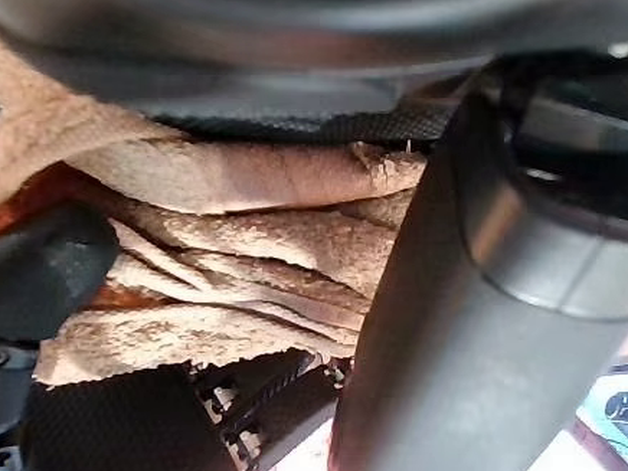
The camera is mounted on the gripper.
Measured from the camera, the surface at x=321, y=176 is 104 mm away.
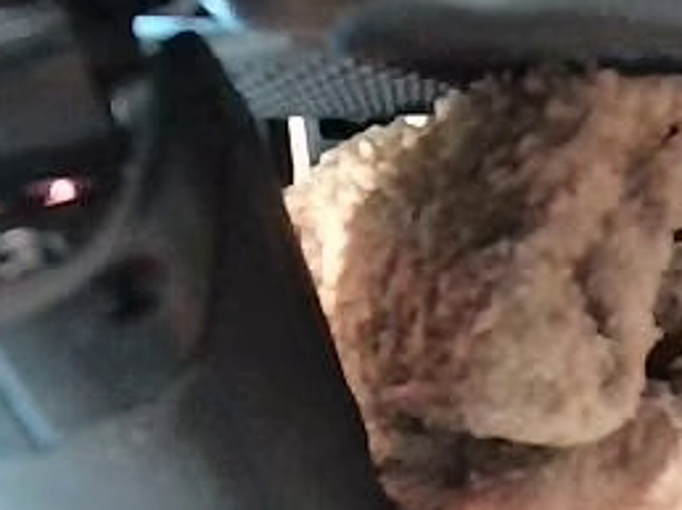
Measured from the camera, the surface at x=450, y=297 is 79 mm away.
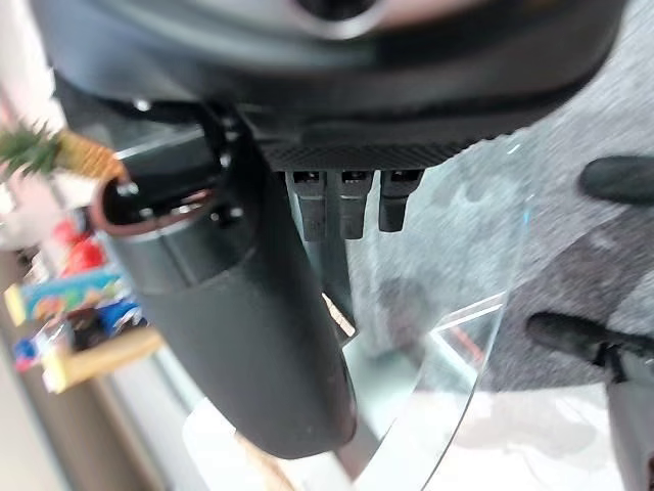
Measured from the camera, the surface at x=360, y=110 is 49 mm away.
